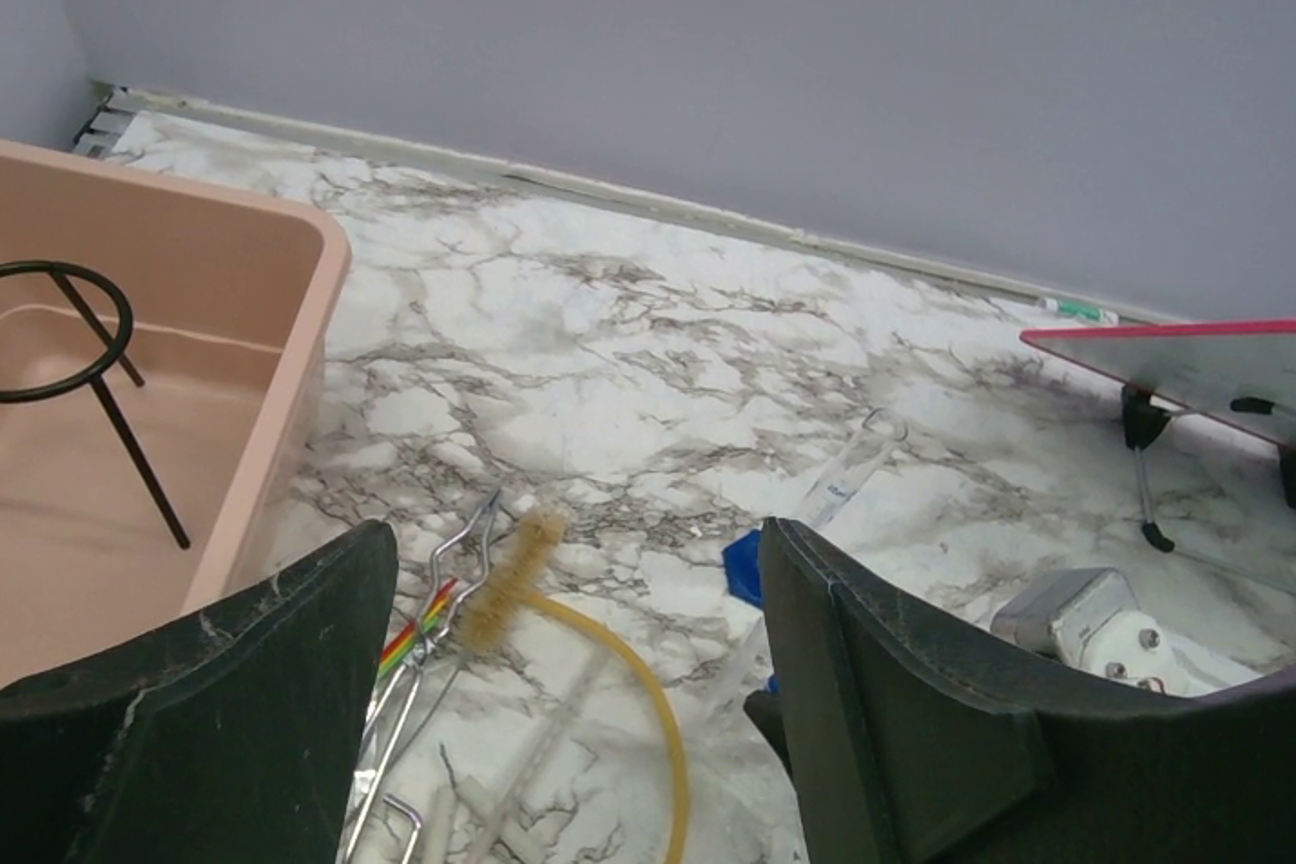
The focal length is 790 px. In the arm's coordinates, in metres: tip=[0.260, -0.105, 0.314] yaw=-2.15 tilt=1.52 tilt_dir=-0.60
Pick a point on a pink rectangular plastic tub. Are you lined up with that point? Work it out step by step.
Pink rectangular plastic tub: pixel (0, 584)
Spot straight below the gripper: (454, 833)
Offset right in the picture ~ -0.241 m
Offset up in the picture ~ 0.108 m
Picture right, in the arm's axes = (cos(yaw), sin(yaw)) = (cos(-2.15), sin(-2.15)) = (-0.547, -0.837)
Picture up, in the arm's axes = (-sin(yaw), cos(yaw)) = (0.837, -0.547)
Move = offset right * picture right + offset up * picture up = -0.241 * (-0.547, -0.837) + 0.108 * (0.837, -0.547) = (0.222, 0.143) m
Target = tip + move = (0.260, -0.105) + (0.222, 0.143) = (0.482, 0.038) m
Distance to move = sqrt(0.222**2 + 0.143**2) = 0.264 m
Lined up (within 0.02 m)? 0.264 >= 0.02, so no
